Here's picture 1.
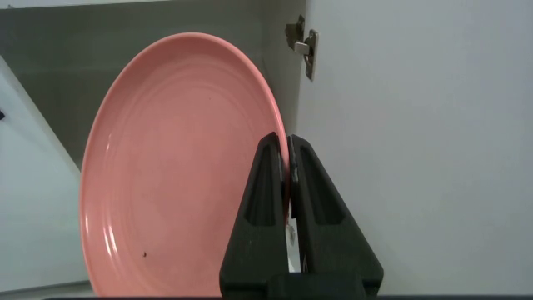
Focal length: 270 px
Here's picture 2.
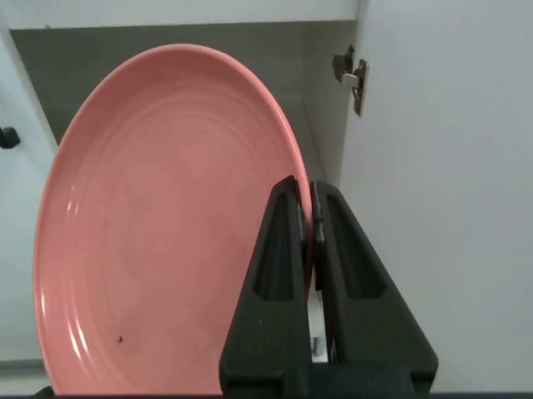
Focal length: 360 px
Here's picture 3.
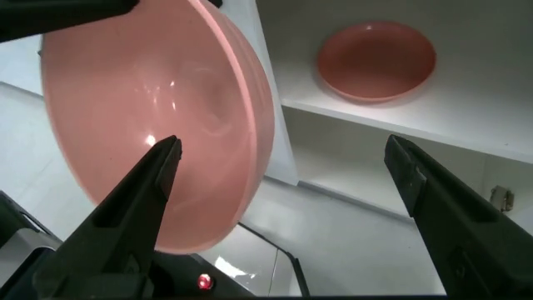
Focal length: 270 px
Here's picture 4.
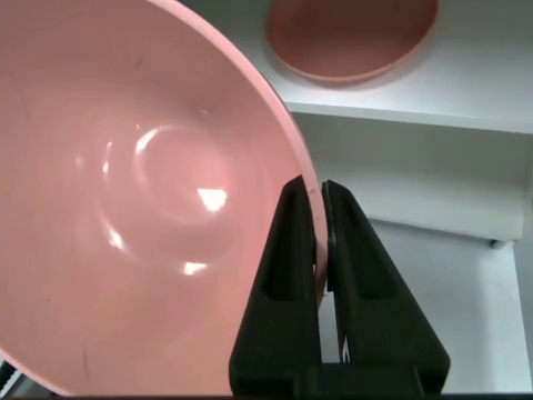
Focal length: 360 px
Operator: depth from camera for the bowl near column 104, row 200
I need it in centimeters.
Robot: 17.2 centimeters
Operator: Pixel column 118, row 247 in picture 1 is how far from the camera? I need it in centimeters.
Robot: 17.5 centimeters
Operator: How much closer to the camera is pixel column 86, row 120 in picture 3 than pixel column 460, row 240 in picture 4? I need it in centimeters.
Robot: 47.7 centimeters
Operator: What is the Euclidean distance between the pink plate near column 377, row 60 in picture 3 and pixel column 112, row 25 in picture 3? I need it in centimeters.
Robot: 37.8 centimeters
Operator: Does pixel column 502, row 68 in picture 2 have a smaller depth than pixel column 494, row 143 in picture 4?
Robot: yes
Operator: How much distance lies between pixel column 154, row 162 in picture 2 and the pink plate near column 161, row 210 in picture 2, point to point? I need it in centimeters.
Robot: 2.3 centimeters
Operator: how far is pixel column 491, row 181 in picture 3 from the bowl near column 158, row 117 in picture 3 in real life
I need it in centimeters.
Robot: 59.0 centimeters
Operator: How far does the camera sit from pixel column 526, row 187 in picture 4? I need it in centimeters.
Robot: 49.9 centimeters
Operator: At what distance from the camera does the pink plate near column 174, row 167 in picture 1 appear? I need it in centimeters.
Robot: 16.8 centimeters
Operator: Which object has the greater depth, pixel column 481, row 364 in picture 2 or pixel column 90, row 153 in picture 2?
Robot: pixel column 481, row 364 in picture 2
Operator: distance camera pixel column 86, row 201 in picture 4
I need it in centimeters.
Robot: 16.9 centimeters
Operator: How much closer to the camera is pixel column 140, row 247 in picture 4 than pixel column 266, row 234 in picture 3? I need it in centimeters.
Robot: 57.4 centimeters
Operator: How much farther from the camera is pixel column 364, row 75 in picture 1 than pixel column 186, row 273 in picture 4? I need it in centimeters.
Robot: 8.4 centimeters
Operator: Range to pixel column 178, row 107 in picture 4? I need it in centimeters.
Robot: 15.3 centimeters
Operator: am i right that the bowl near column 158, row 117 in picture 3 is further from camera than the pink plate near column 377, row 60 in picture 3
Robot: no
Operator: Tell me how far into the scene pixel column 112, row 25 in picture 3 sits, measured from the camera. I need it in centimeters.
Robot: 15.4 centimeters
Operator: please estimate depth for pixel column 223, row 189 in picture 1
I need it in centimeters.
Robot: 15.1 centimeters
